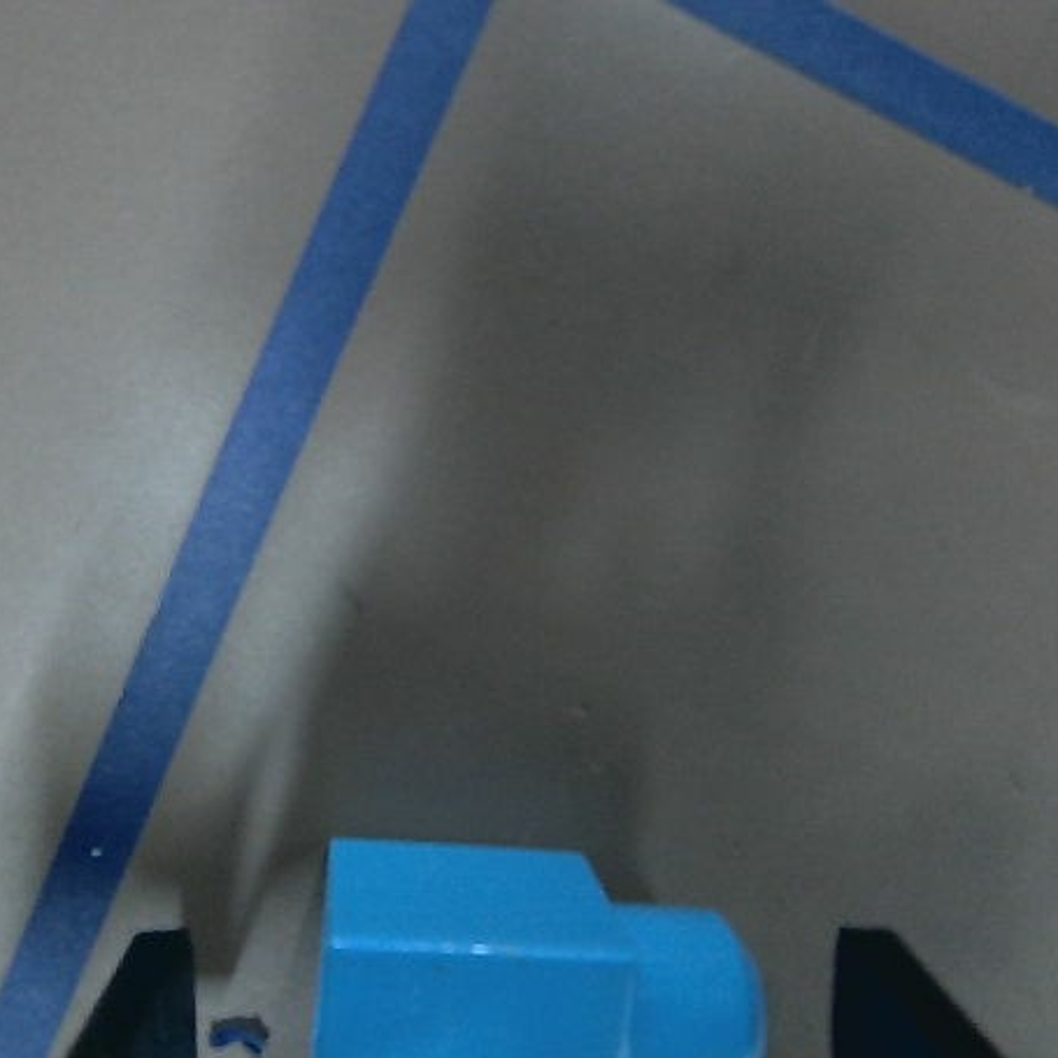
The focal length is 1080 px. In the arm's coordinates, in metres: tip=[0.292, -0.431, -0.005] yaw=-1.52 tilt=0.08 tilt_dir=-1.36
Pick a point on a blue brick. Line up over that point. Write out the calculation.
Blue brick: at (491, 987)
Where the gripper would land: (522, 949)
Gap right in the picture: about -0.008 m
Gap up in the picture: about 0.010 m, after correcting for the viewing angle (in raw pixels, the point is below the landing spot)
Picture right, in the arm's axes = (cos(yaw), sin(yaw)) = (cos(-1.52), sin(-1.52)) = (0.051, -0.999)
Picture up, in the arm's axes = (-sin(yaw), cos(yaw)) = (0.999, 0.051)
Move = gap right * picture right + gap up * picture up = -0.008 * (0.051, -0.999) + 0.010 * (0.999, 0.051) = (0.010, 0.009) m
Goal = tip + move = (0.292, -0.431) + (0.010, 0.009) = (0.302, -0.422) m
Length of the move = sqrt(0.010^2 + 0.009^2) = 0.013 m
Lined up before the move (within 0.02 m)? 0.013 < 0.02, so yes
